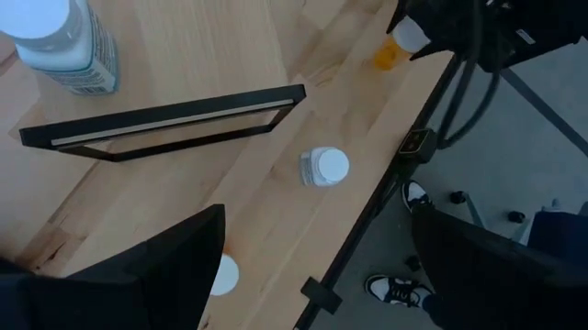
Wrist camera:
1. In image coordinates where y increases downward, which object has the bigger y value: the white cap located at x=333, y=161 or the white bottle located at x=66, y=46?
the white cap
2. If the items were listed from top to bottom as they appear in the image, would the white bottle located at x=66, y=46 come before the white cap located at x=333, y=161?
yes
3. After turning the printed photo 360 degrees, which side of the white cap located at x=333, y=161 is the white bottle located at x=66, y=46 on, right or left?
left
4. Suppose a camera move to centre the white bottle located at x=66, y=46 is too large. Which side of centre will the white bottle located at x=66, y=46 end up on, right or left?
right
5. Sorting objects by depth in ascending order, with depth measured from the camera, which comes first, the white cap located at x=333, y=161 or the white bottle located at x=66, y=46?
the white bottle
